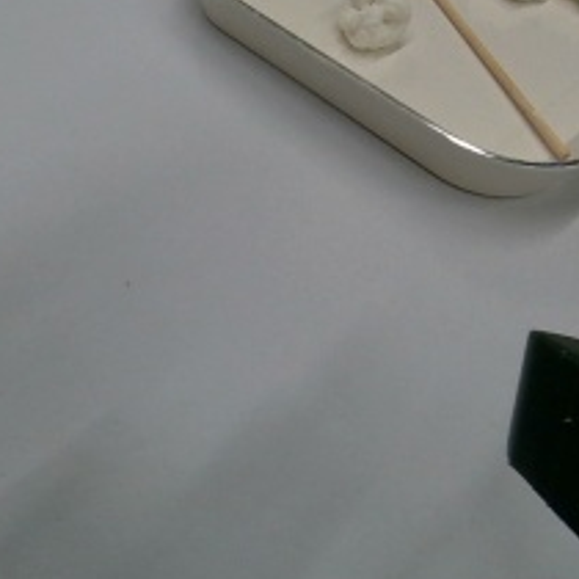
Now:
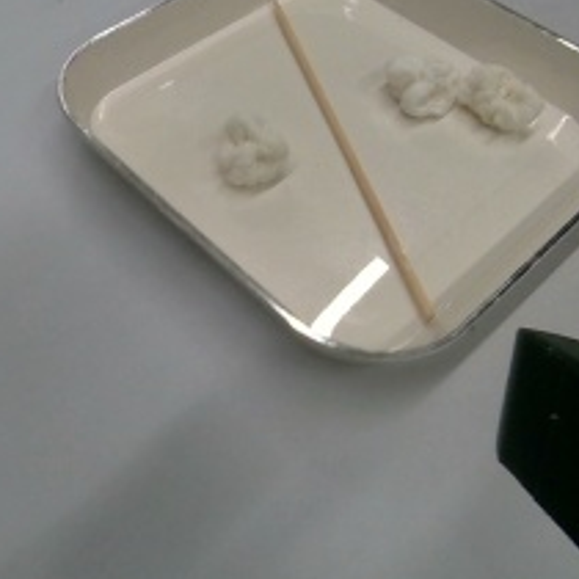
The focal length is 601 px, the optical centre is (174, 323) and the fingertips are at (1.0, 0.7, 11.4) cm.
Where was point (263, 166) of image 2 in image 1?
[388, 29]
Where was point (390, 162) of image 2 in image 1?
[503, 36]
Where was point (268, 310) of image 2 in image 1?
[412, 144]
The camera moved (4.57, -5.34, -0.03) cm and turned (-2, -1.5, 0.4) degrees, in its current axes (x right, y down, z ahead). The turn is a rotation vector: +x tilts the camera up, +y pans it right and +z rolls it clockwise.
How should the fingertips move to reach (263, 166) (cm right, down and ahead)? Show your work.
In image 1: (388, 29)
Lens distortion: small
Corrected for the turn = (388, 29) rotated by (2, 1.5, -0.4) degrees = (408, -2)
Shift in y = -2 − 166 = -168 px
Pixels from centre = -2 − 323 = -325 px
Depth = (focal length × move down − pixels from centre × move ahead) ÷ shift = (601 × (-5.34) − (-325) × (-0.03)) ÷ (-168) = (-3209.34 − 9.75) ÷ (-168) = -3219.09 ÷ (-168) = 19.2 cm
Right of the camera = (x − centre x) × depth ÷ focal length = (263 − 174) × 19.2 ÷ 601 = 2.8 cm
Down from the camera = (y − centre y) × depth ÷ focal length = (166 − 323) × 19.2 ÷ 601 = -5.0 cm
From the fingertips = (right, down, depth) − fingertips = (2.8, -5.0, 19.2) − (1.0, 0.7, 11.4) = (1.8, -5.7, 7.8) cm
Would closing now pinch that exact spot? no
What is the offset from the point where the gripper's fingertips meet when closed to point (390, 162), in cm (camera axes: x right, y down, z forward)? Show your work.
In image 1: (503, 36)
Lens distortion: small
Corrected for the turn = (503, 36) rotated by (2, 1.5, -0.4) degrees = (528, 3)
Shift in y = 3 − 162 = -159 px
Pixels from centre = 3 − 323 = -320 px
Depth = (focal length × move down − pixels from centre × move ahead) ÷ shift = (601 × (-5.34) − (-320) × (-0.03)) ÷ (-159) = (-3209.34 − 9.6) ÷ (-159) = -3218.94 ÷ (-159) = 20.2 cm
Right of the camera = (x − centre x) × depth ÷ focal length = (390 − 174) × 20.2 ÷ 601 = 7.3 cm
Down from the camera = (y − centre y) × depth ÷ focal length = (162 − 323) × 20.2 ÷ 601 = -5.4 cm
From the fingertips = (right, down, depth) − fingertips = (7.3, -5.4, 20.2) − (1.0, 0.7, 11.4) = (6.3, -6.1, 8.8) cm
Would closing now pinch that exact spot? no
